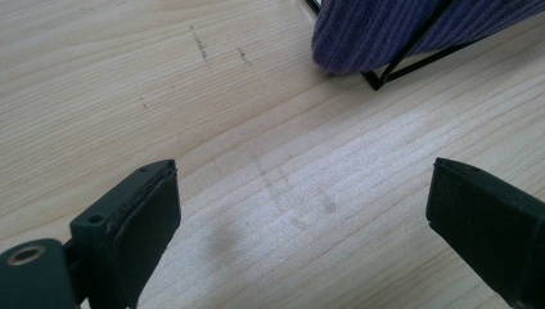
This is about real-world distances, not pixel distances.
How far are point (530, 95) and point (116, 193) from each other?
196mm

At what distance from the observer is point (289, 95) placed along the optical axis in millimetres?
156

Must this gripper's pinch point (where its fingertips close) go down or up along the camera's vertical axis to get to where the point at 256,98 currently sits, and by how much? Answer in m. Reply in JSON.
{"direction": "up", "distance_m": 0.039}

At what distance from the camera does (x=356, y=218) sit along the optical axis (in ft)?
0.421

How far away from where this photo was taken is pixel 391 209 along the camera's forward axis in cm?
12.9

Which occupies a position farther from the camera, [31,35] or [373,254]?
[31,35]

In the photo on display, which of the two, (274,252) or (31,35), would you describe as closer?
(274,252)

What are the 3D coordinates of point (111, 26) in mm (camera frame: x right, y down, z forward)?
(-108, -85, 185)

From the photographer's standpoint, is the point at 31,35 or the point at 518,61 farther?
the point at 31,35

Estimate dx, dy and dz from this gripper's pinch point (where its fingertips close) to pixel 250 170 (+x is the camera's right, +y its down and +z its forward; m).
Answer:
(-0.021, 0.001, 0.027)

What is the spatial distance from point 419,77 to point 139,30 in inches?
6.93

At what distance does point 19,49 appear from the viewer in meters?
0.181

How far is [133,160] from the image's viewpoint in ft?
0.481

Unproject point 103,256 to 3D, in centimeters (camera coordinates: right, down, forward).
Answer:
(-3.6, 2.2, 5.9)

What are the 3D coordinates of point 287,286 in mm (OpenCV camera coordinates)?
(6, 56, 119)

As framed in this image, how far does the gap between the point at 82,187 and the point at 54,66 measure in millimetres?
89

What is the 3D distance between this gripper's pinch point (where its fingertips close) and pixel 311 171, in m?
0.026

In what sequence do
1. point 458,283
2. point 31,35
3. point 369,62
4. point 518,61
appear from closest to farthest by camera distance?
1. point 458,283
2. point 369,62
3. point 518,61
4. point 31,35

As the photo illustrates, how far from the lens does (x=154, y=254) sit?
0.077m

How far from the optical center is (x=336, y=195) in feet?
0.436

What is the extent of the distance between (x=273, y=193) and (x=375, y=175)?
51mm

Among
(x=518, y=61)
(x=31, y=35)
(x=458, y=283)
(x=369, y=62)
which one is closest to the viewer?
(x=458, y=283)

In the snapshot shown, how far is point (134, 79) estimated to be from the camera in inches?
6.56

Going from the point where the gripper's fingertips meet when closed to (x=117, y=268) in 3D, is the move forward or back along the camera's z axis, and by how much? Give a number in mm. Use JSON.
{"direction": "back", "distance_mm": 53}

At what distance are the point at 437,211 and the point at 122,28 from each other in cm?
20.5

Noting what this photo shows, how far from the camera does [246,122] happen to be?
15.1 cm
